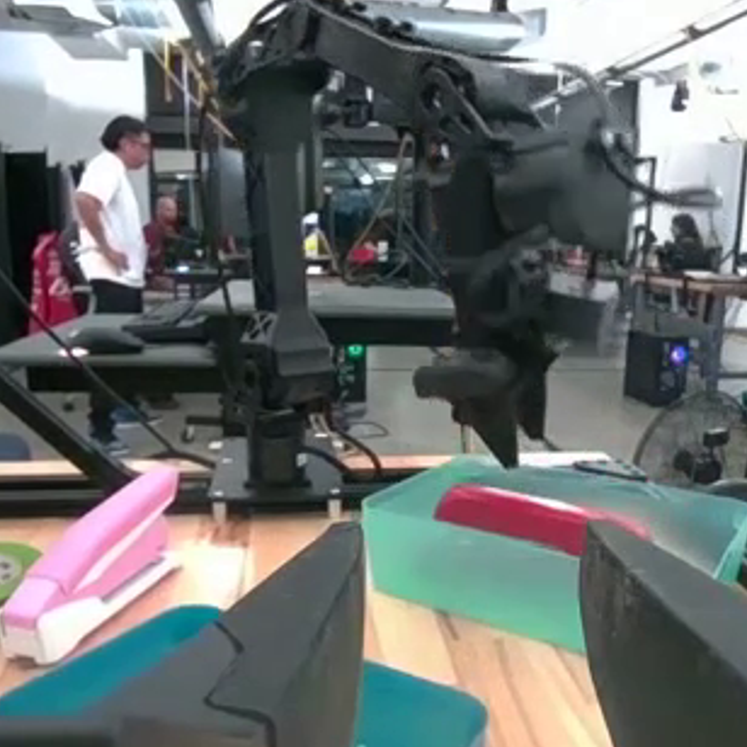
1. If a robot sorting these two by position mixed up its rule and ordered them left-to-right instead of right-to-left, which comes first, the pink stapler at (107,561) or the red stapler at (479,508)?
the pink stapler
2. Is the pink stapler at (107,561) most distant from the right or left edge of the photo?
right
